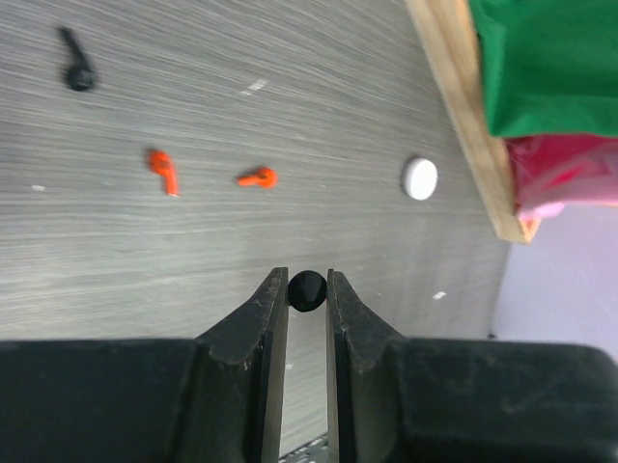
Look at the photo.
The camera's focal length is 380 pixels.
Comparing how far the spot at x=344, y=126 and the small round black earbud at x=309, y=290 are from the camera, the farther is the spot at x=344, y=126.
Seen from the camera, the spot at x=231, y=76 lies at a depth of 27.3 cm.
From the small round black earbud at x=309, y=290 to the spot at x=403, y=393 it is 10.6 cm.
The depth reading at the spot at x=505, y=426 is 3.0 cm.
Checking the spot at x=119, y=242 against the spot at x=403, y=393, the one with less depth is the spot at x=403, y=393.
